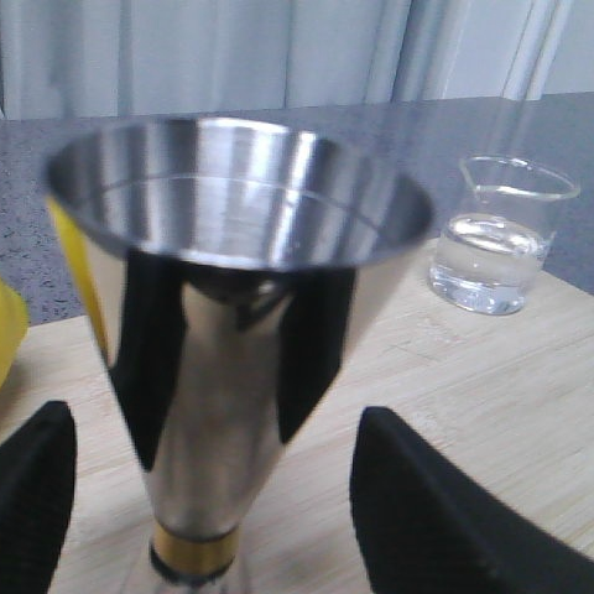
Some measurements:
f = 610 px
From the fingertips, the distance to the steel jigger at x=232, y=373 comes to 5.8 cm.
